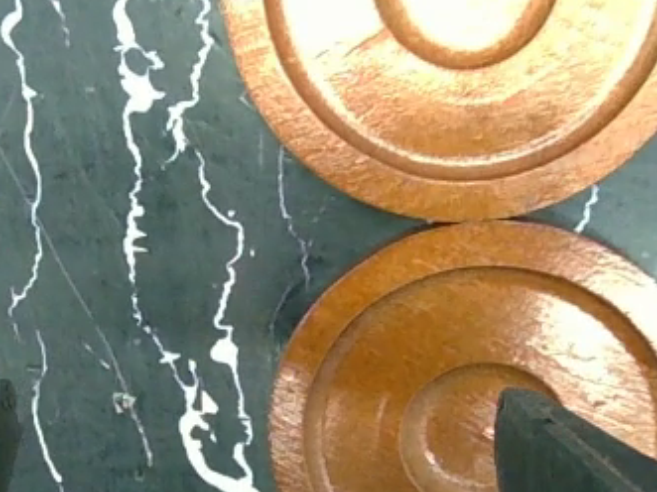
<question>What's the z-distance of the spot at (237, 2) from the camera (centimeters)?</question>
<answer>19.9 cm.</answer>
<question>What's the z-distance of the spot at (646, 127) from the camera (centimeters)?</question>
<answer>19.5 cm.</answer>
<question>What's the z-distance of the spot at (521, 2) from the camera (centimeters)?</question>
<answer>19.6 cm.</answer>
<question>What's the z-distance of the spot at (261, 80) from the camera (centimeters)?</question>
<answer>20.1 cm.</answer>
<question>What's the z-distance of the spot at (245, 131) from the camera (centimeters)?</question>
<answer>21.4 cm.</answer>
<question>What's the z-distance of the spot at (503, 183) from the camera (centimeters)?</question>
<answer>20.0 cm.</answer>
